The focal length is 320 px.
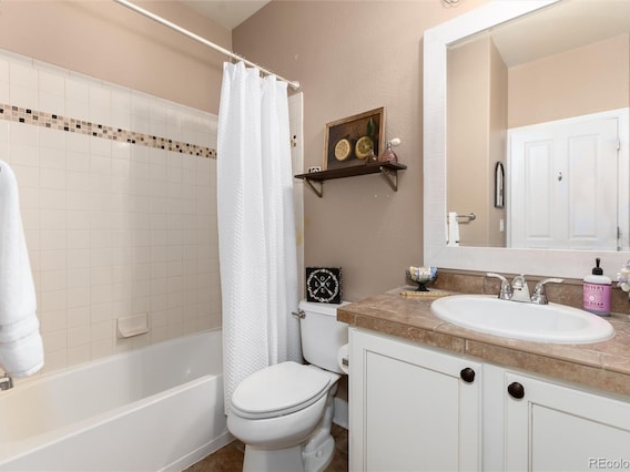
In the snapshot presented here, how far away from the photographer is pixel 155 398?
134 centimetres

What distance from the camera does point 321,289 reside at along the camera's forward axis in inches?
68.2

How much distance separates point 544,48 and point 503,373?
1.16 m

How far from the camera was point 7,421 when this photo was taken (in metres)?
1.31

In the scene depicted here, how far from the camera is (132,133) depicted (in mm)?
1838

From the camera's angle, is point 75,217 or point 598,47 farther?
point 75,217

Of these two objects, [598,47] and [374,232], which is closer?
[598,47]

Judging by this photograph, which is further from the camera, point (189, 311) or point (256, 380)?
point (189, 311)

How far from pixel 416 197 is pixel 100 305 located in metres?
1.76

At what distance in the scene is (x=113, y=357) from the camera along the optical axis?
1.73 meters

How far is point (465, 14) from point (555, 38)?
356mm

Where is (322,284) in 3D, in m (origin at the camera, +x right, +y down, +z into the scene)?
(0.04, 0.26, 1.73)

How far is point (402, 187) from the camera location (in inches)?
60.7

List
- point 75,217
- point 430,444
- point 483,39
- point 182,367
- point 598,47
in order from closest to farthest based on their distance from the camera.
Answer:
point 430,444 → point 598,47 → point 483,39 → point 75,217 → point 182,367

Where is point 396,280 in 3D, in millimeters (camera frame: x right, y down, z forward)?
(399, 221, 1580)

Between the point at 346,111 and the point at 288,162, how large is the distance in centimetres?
42

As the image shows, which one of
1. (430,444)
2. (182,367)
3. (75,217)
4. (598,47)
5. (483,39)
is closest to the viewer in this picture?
(430,444)

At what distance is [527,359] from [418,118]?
110 cm

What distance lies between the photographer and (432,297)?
127 cm

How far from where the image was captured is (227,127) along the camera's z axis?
157 cm

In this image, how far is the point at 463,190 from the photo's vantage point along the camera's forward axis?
1371 mm

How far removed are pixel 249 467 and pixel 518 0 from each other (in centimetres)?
214

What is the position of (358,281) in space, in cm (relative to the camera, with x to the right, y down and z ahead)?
(23, 25, 172)
